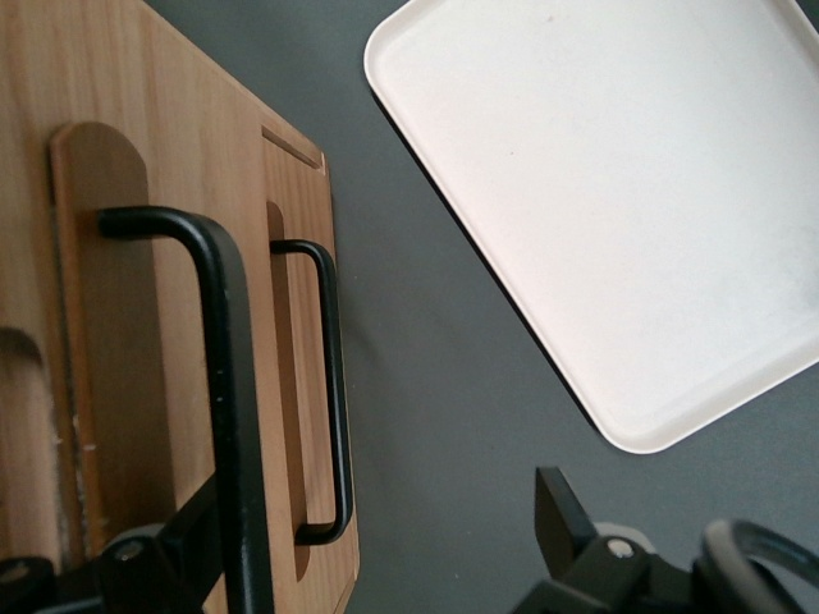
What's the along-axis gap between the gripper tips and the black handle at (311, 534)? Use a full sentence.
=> Along where the gripper points, the separation between its tips and the black handle at (311, 534) is 10.5cm.
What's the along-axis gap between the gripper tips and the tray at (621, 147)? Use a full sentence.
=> Along where the gripper points, the separation between its tips and the tray is 22.5cm.
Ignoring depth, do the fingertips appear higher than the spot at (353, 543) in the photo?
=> Yes.
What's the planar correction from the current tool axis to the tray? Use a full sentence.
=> Lining the jaws up with the tray requires a translation of 15.9cm right and 14.3cm up.
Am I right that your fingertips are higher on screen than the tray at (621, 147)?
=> No.
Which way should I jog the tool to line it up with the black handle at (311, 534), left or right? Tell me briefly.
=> The black handle at (311, 534) lies to the gripper's left.
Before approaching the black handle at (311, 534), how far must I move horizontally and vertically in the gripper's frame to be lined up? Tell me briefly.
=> Shift 4.8cm left and 8.6cm down.
